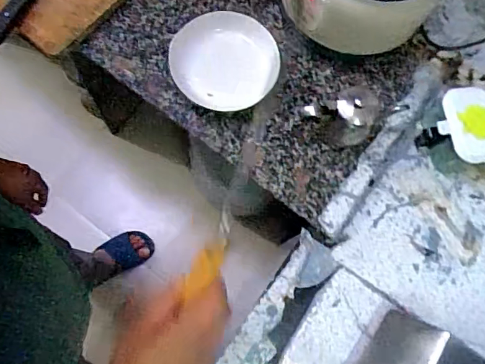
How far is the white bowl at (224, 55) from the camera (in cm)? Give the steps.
Edge pixels: (168, 61), (280, 61)
Physical span ≈ 18.0 cm
Span in pixels = 280 − 168 = 112 px
Focal length ≈ 470 px
Depth = focal length × physical span ÷ span in pixels = 470 × 18.0 ÷ 112 = 75.5 cm
